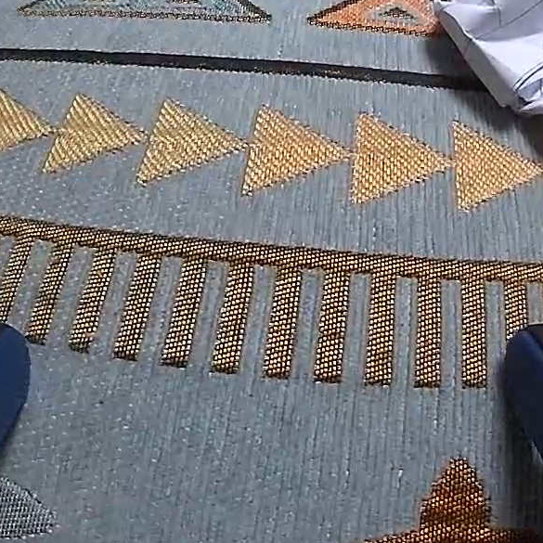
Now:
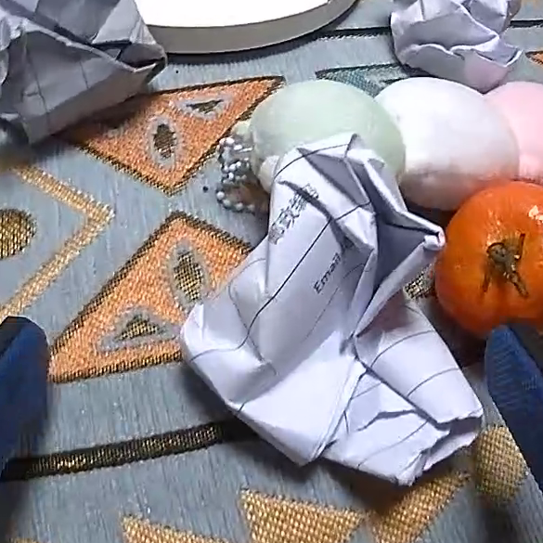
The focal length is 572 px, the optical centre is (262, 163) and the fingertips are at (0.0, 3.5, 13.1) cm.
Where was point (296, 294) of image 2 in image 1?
out of view
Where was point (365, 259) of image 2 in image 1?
out of view
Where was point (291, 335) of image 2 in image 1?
[514, 5]
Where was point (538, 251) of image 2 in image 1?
out of view
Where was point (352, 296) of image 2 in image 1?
out of view
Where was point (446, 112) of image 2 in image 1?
out of view
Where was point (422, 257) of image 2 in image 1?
out of view
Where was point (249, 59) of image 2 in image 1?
out of view
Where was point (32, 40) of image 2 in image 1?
out of view
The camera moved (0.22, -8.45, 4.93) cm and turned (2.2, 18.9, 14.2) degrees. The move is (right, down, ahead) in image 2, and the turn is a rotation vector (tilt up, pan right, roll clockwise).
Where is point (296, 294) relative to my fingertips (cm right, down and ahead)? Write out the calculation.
In image 1: out of view, so can't triangulate
Depth ≈ 11.1 cm
Right of the camera = (x − centre x) × depth / focal length = (296 − 262) × 11.1 / 572 = 0.7 cm
Down from the camera = (y − centre y) × depth / focal length = (294 − 163) × 11.1 / 572 = 2.5 cm
Offset = (right, down, depth) − fingertips = (0.7, 2.5, 11.1) − (0.0, 3.5, 13.1) = (0.7, -1.0, -2.0) cm
Is that point where the fingertips would close? maybe
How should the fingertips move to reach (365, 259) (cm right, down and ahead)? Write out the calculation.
In image 1: out of view, so can't triangulate
Depth ≈ 11.8 cm
Right of the camera = (x − centre x) × depth / focal length = (365 − 262) × 11.8 / 572 = 2.1 cm
Down from the camera = (y − centre y) × depth / focal length = (259 − 163) × 11.8 / 572 = 2.0 cm
Offset = (right, down, depth) − fingertips = (2.1, 2.0, 11.8) − (0.0, 3.5, 13.1) = (2.1, -1.5, -1.3) cm
Is that point where the fingertips would close? maybe
